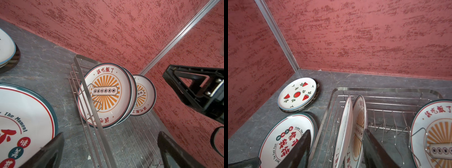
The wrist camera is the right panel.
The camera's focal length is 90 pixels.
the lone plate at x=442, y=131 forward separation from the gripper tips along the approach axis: 7.7 cm
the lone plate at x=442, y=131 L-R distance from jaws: right by 24.1 cm
